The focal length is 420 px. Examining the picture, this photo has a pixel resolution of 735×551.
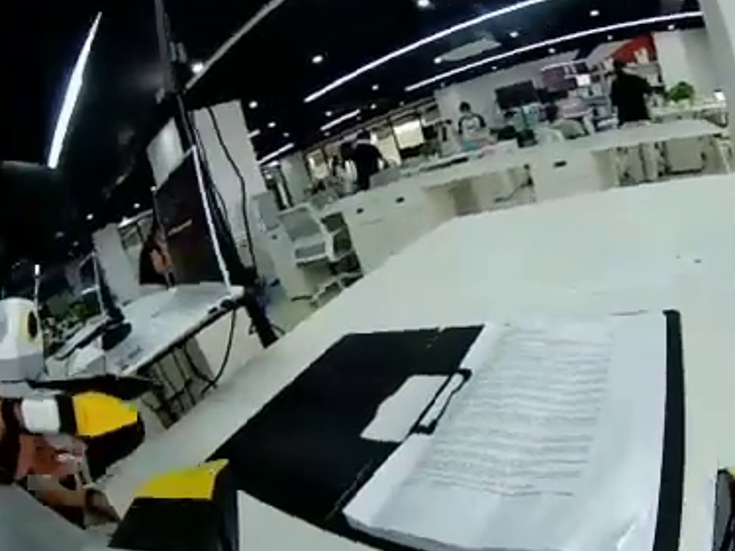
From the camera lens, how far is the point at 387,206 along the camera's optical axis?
2912 mm

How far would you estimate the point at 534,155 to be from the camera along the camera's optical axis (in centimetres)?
241.4

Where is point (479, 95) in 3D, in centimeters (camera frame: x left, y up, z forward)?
(-163.5, 288.6, 595.6)

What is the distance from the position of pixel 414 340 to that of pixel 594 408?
0.976ft

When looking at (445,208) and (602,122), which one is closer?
(445,208)

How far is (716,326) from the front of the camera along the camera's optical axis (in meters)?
0.291

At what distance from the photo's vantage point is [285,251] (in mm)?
3714

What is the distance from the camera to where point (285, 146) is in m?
5.903

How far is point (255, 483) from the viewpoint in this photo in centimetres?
37.6

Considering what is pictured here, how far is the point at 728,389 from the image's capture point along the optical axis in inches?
8.64

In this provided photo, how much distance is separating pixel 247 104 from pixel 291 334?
545.1 cm

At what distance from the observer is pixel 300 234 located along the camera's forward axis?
3578 millimetres

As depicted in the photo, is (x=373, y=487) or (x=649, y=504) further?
(x=373, y=487)

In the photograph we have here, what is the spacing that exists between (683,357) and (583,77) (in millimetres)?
5207

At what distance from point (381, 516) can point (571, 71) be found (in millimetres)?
5411

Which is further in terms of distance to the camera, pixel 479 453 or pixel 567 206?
pixel 567 206

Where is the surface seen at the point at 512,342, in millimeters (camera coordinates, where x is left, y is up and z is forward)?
(-153, -71, 418)

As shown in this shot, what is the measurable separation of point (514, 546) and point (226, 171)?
485.9 centimetres

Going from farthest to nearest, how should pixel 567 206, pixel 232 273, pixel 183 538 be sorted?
pixel 567 206, pixel 232 273, pixel 183 538

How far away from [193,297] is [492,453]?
26.06 inches

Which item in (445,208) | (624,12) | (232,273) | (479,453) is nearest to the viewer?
(479,453)

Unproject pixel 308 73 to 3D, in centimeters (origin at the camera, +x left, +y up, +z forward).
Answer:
(91.6, 268.9, 510.9)

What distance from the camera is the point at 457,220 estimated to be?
4.064 feet
